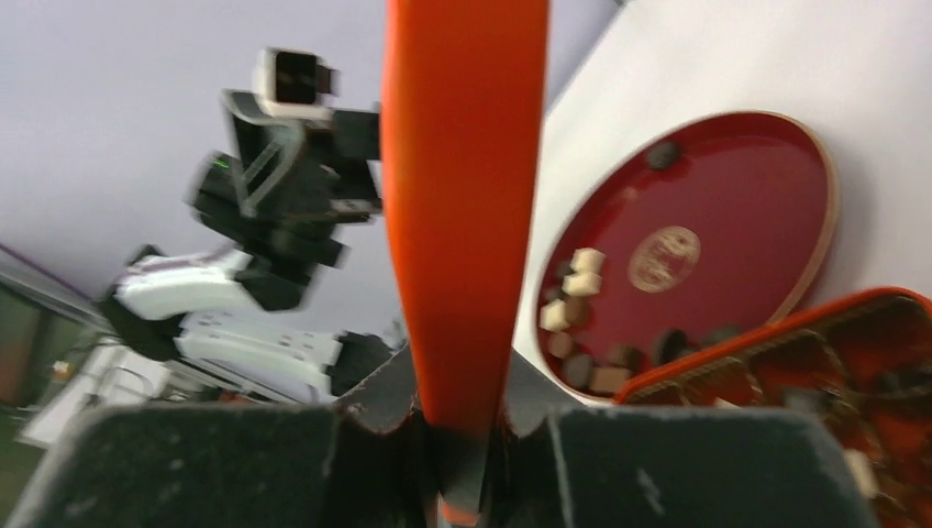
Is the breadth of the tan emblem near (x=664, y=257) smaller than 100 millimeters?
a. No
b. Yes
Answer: b
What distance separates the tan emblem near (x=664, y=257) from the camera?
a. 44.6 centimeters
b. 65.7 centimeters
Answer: a
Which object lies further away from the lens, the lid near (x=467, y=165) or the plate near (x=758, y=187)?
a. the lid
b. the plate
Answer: b
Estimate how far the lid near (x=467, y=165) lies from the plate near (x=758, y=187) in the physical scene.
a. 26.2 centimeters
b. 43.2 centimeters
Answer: b
